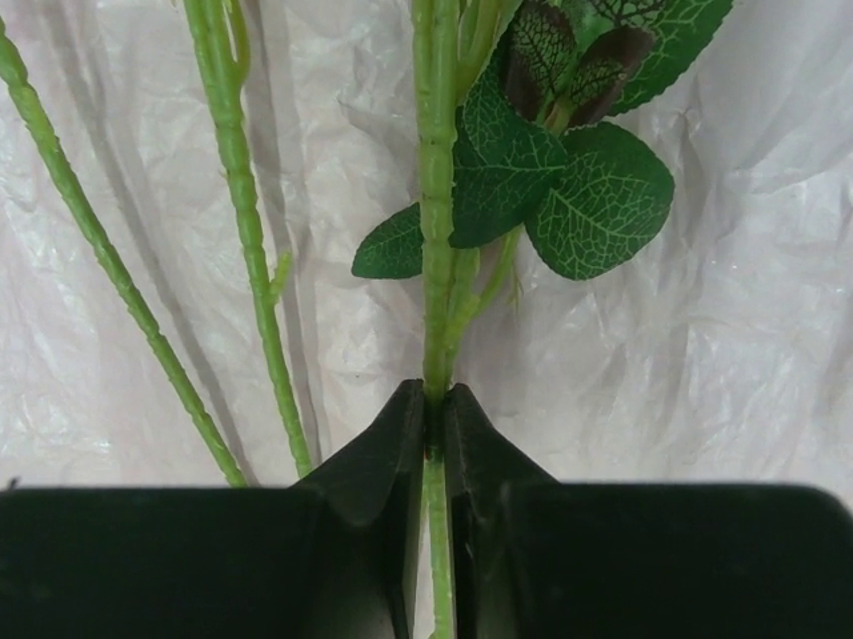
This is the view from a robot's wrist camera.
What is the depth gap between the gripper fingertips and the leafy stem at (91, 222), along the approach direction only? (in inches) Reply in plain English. The gripper's remaining advance to be level with the leafy stem at (91, 222) is 1.3 inches.
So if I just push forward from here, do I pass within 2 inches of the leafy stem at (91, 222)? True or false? False.
